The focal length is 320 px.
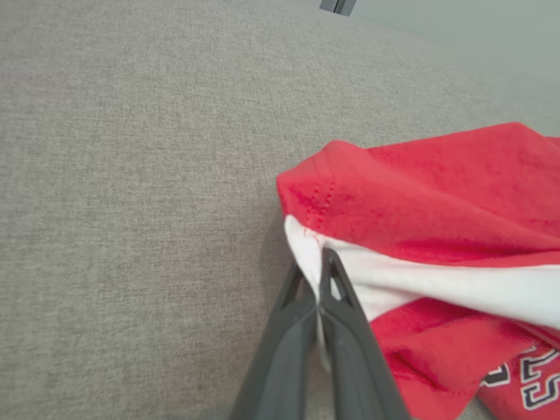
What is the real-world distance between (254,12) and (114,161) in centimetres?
18.9

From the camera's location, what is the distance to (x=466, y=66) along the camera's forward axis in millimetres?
334

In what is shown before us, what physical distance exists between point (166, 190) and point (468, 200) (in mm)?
141

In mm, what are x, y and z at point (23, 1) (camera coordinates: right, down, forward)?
(-148, -120, 197)

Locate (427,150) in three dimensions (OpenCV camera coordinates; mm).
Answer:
(75, -30, 159)

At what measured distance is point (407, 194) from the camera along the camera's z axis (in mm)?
121

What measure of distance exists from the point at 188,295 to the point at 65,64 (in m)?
0.14

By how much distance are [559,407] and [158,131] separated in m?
0.22

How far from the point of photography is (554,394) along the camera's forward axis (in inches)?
4.76

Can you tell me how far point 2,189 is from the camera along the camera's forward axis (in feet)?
0.43

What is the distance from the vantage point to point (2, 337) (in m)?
0.11

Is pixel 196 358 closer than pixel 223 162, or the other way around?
pixel 196 358

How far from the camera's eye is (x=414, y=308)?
0.12m

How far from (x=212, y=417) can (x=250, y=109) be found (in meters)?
0.15

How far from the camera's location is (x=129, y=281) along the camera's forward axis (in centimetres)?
12.4

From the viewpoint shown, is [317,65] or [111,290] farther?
[317,65]

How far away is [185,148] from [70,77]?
6.8 centimetres

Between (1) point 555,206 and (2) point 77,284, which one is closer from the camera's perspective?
(2) point 77,284

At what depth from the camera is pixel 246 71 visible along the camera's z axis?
207 millimetres

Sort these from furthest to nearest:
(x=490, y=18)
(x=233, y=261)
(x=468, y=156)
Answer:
(x=490, y=18) → (x=468, y=156) → (x=233, y=261)

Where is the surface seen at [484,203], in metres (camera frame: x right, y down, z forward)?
(0.102, -0.003, 0.151)

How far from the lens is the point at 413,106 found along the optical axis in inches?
9.56

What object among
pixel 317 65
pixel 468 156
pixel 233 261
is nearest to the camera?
pixel 233 261
